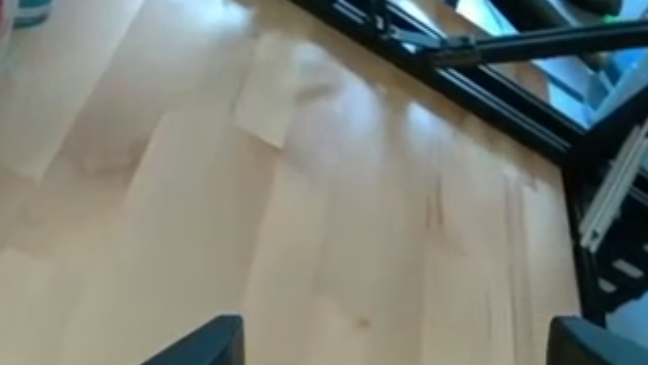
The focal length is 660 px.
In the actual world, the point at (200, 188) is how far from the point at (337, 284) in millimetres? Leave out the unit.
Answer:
117
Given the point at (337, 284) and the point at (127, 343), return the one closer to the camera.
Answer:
point at (127, 343)
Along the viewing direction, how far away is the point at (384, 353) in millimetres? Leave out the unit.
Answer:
458
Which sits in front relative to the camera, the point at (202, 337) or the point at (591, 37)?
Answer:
point at (202, 337)
